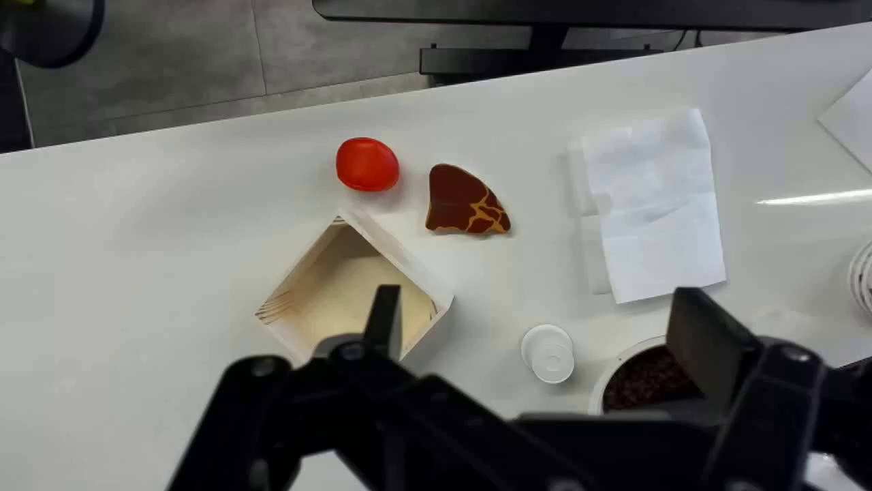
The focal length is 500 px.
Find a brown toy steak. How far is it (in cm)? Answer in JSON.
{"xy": [464, 210], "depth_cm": 47.9}
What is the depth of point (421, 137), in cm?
48.5
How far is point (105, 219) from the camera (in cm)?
53.5
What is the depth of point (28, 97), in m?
1.44
